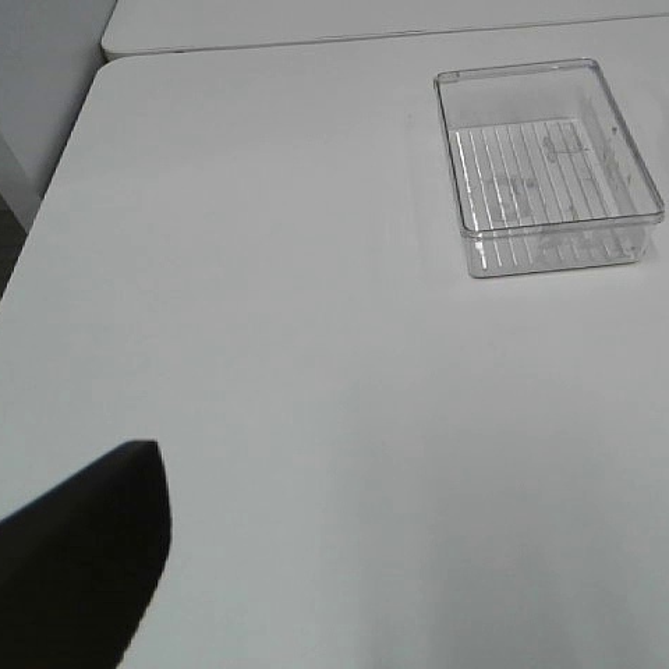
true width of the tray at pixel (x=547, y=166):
14 centimeters
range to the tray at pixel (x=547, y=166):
56 centimeters
